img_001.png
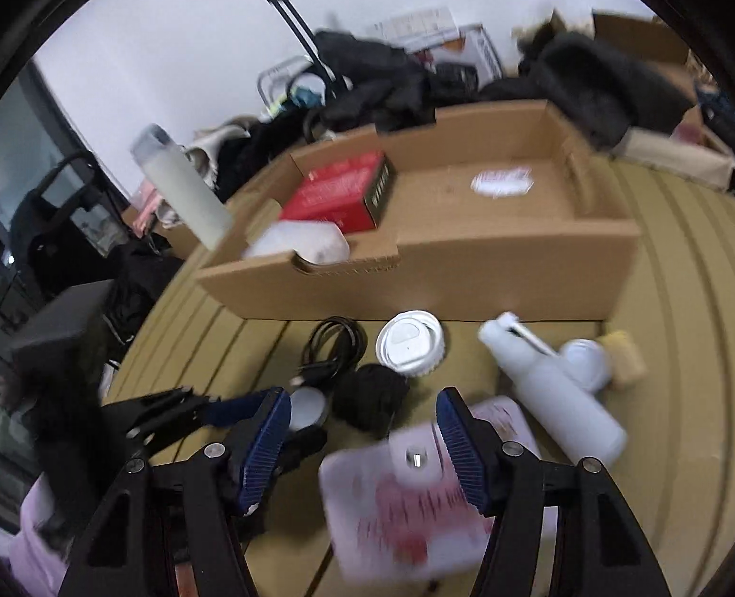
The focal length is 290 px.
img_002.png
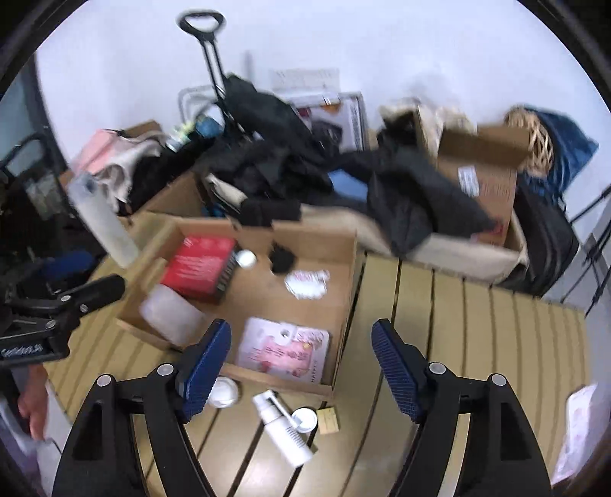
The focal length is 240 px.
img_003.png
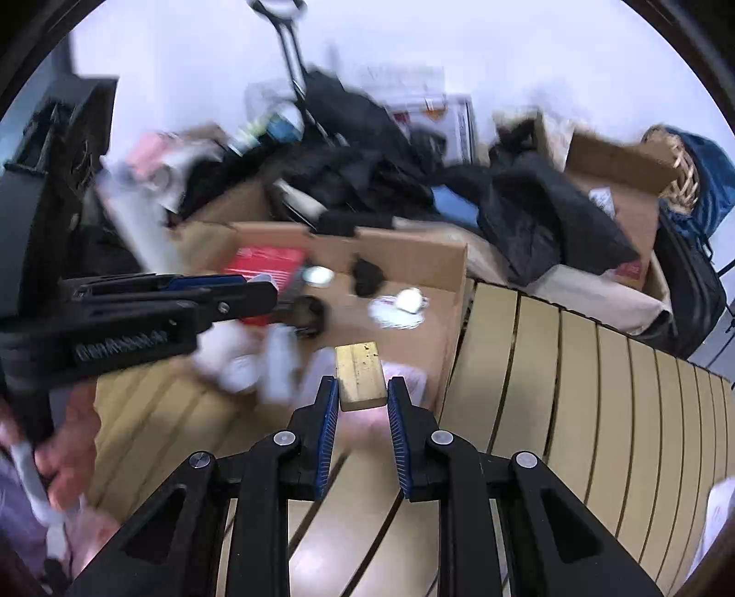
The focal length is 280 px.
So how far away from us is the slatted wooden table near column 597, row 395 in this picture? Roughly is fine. 210 mm.
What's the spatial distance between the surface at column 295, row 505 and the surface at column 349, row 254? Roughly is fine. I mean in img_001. 202 mm.
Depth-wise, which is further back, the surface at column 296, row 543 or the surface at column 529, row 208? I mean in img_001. The surface at column 529, row 208.
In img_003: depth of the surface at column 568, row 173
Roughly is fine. 321 mm.
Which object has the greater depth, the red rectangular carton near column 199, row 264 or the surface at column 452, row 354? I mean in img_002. The red rectangular carton near column 199, row 264.
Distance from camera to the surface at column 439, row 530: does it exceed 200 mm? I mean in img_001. Nope.
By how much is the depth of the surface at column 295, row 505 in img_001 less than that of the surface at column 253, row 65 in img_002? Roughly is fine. 487 mm.
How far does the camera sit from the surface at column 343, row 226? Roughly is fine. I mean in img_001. 266 mm.
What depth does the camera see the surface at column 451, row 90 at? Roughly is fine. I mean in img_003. 553 mm.
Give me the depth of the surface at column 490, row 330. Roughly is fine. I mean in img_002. 255 mm.
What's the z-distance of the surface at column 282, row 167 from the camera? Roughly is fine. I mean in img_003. 490 mm.
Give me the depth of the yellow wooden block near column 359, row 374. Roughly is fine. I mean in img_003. 122 mm.
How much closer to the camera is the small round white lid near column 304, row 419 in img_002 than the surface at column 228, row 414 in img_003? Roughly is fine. 34 mm.
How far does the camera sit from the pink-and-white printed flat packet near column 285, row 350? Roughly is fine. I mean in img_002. 260 mm.
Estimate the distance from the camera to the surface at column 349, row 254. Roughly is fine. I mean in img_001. 257 mm.
